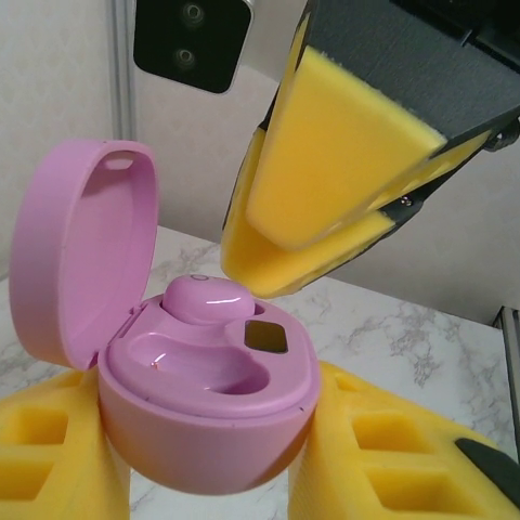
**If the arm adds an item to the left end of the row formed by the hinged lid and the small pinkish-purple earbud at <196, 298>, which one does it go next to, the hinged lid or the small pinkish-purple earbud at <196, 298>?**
The hinged lid

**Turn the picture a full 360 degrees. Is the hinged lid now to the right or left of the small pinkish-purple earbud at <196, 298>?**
Left

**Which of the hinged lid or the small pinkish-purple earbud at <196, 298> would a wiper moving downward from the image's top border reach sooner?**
The hinged lid

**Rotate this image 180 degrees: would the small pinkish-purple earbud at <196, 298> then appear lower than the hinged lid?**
No

